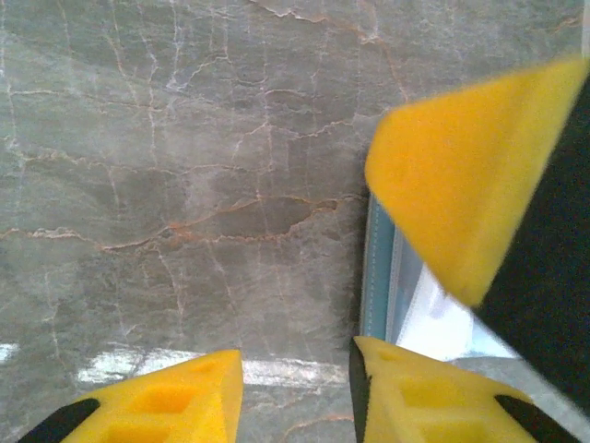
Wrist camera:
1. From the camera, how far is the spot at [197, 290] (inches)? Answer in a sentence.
The spot at [197, 290] has a depth from the camera of 5.8 inches.
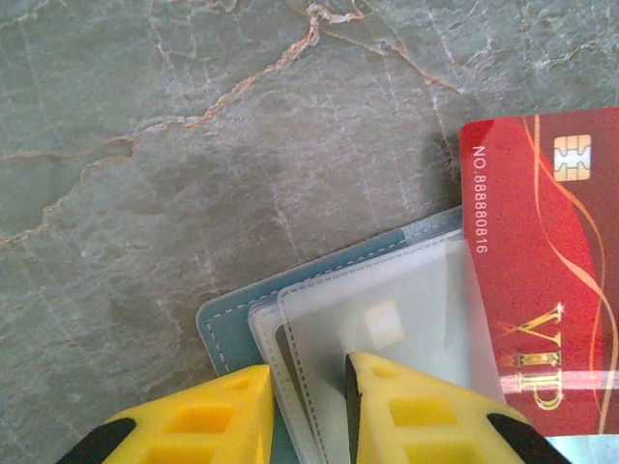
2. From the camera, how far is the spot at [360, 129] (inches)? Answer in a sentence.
The spot at [360, 129] has a depth from the camera of 3.9 inches.
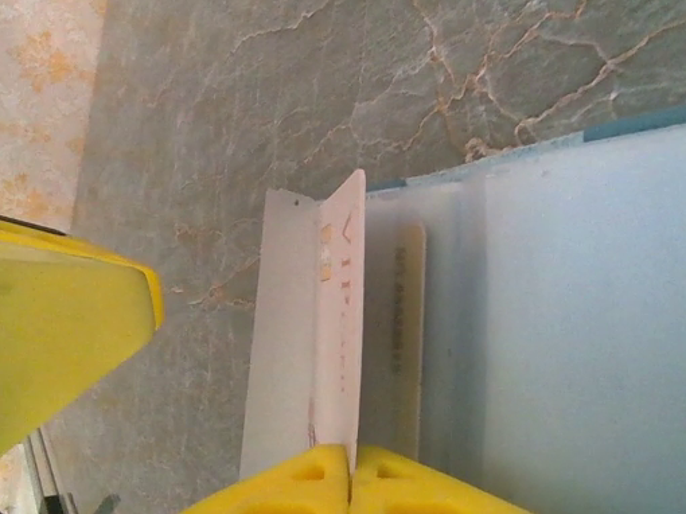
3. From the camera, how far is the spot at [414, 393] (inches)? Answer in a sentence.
The spot at [414, 393] has a depth from the camera of 4.3 inches.
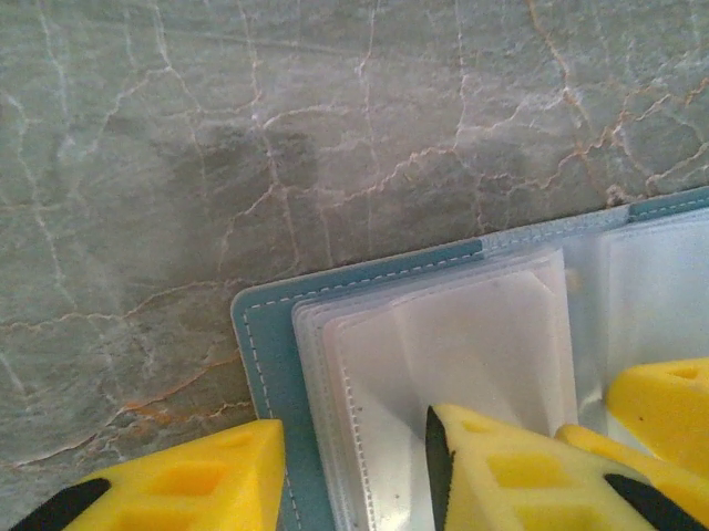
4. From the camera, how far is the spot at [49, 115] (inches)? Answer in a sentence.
The spot at [49, 115] has a depth from the camera of 3.2 inches.
